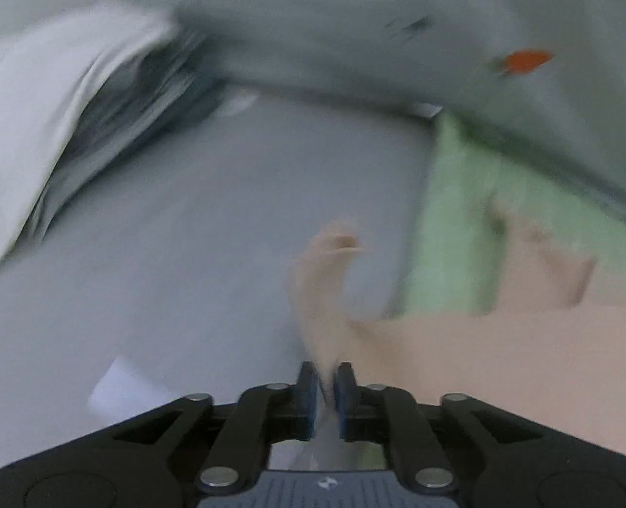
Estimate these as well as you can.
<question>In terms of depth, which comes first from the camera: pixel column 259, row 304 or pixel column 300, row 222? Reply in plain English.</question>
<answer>In the depth comparison of pixel column 259, row 304 and pixel column 300, row 222, the closer one is pixel column 259, row 304.</answer>
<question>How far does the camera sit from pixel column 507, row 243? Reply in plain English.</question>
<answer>Seen from the camera, pixel column 507, row 243 lies at a depth of 27.3 cm.</answer>
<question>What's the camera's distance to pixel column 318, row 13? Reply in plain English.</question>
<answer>The camera is separated from pixel column 318, row 13 by 35.9 cm.</answer>
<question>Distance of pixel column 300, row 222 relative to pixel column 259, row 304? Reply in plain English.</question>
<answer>Measured in 3D, the distance from pixel column 259, row 304 to pixel column 300, row 222 is 8.6 cm.</answer>
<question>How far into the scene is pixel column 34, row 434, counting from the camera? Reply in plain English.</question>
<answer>The depth at pixel column 34, row 434 is 17.2 cm.</answer>
